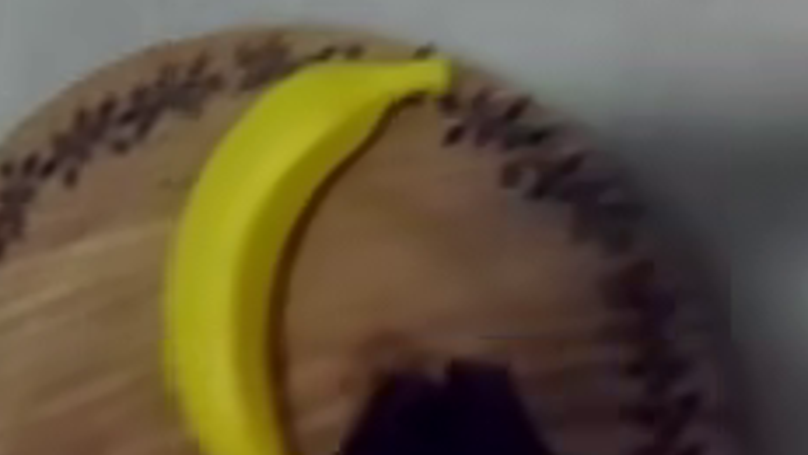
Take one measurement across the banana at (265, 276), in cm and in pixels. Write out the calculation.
True size ≈ 12.4 cm
Endpoints: (200, 444), (349, 63)
Size in pixels = √((349 − 200)² + (444 − 63)²) = 409 px
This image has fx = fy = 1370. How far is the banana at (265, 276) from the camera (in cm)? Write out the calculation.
Depth = focal length × true size / size in pixels = 1370 × 12.4 / 409 = 41.5 cm
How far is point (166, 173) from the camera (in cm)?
44.5
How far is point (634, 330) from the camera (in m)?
0.39
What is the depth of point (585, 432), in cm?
38.7
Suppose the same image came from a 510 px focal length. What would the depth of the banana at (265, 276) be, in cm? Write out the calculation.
Depth = focal length × true size / size in pixels = 510 × 12.4 / 409 = 15.5 cm
